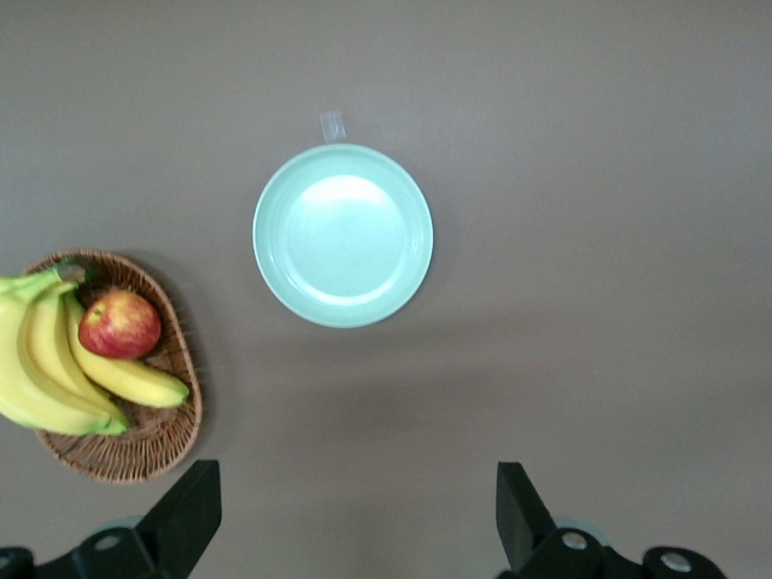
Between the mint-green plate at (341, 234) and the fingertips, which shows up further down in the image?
The fingertips.
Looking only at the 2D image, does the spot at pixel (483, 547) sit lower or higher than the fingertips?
Lower.
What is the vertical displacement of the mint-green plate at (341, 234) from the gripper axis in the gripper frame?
Up: 9.8 cm.
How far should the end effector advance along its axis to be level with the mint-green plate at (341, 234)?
38.1 cm.
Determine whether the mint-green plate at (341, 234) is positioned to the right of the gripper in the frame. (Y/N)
N.
